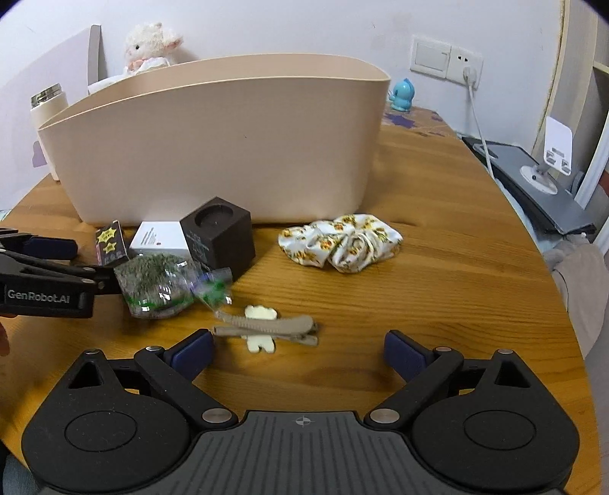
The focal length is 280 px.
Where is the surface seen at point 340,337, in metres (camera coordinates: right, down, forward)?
(0.021, 0.040, 0.157)

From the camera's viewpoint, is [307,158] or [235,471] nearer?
[235,471]

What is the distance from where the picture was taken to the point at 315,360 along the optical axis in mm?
147

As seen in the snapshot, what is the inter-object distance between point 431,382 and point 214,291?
118 mm

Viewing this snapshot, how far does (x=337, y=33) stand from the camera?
44.2cm

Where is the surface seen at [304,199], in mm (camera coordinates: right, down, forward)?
(1, -48, 197)

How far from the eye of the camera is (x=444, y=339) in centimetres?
15.4

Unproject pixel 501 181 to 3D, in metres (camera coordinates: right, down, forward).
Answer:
(0.378, -0.163, 0.429)

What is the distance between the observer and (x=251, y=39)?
1.521 ft

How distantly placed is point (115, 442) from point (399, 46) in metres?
0.689

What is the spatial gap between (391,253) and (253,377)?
127mm

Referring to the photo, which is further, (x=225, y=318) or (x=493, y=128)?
(x=493, y=128)

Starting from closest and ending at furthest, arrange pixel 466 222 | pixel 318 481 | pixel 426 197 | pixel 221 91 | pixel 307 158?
pixel 318 481
pixel 221 91
pixel 307 158
pixel 466 222
pixel 426 197

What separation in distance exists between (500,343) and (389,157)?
253 mm

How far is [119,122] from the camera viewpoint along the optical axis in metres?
0.137

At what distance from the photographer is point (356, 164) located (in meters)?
0.181

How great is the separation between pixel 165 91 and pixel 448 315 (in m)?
0.223

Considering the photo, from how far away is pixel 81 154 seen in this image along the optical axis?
0.498ft

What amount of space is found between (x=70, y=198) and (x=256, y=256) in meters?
0.188

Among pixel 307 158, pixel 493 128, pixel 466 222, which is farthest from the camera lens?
pixel 493 128

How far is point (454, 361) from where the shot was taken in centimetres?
8.0

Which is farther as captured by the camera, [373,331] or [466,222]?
[466,222]

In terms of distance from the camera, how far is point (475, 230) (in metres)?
0.229
